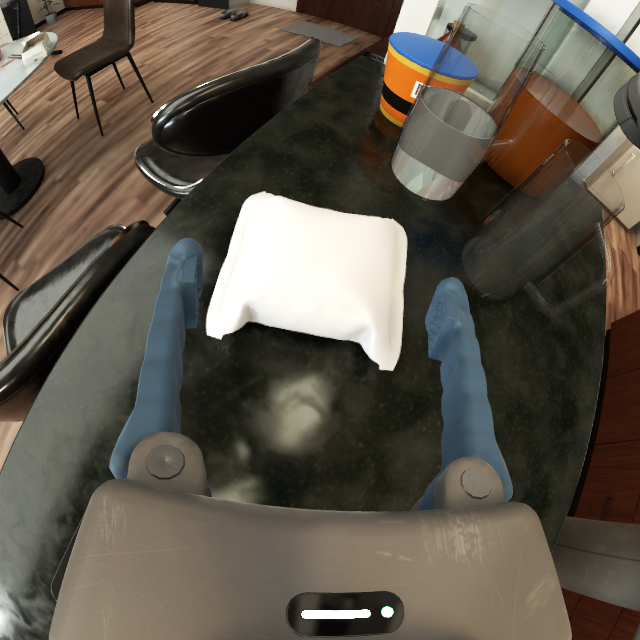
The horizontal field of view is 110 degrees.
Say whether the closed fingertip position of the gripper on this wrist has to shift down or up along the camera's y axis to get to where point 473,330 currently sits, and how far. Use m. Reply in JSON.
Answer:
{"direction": "down", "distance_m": 0.026}

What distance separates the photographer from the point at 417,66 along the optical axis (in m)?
0.331

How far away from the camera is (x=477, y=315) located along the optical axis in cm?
34.9

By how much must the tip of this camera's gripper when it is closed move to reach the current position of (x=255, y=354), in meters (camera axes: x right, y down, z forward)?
(-0.059, 0.052, 0.124)

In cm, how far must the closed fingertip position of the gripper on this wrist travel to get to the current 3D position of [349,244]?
10.5

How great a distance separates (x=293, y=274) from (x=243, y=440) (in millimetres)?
149

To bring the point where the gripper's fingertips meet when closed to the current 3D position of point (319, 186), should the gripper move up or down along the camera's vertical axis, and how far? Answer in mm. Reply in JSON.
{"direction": "up", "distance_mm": 139}

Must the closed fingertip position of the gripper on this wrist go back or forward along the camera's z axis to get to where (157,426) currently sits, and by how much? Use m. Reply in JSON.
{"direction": "back", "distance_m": 0.101}

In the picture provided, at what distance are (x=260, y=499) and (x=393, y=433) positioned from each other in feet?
0.442

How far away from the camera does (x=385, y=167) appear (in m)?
0.406

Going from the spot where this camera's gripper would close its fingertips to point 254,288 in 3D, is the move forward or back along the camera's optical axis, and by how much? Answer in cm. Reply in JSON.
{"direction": "forward", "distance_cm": 7.6}

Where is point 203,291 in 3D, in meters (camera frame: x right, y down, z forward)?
(-0.114, -0.028, 0.312)

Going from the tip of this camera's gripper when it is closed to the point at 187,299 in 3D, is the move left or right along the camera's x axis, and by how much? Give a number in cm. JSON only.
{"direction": "left", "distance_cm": 5.7}

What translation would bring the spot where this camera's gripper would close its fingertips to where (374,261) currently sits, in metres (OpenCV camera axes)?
(0.046, -0.028, 0.098)

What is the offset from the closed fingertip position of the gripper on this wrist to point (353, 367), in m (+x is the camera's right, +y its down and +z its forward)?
(0.031, 0.065, 0.133)

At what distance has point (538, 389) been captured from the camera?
1.084 ft

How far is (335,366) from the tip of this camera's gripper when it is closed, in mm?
147

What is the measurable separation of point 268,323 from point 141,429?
206mm

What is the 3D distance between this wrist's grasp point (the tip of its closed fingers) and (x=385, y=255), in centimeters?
12.8

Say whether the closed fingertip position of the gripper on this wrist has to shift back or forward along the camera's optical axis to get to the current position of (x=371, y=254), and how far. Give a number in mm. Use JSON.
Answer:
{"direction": "forward", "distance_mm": 99}
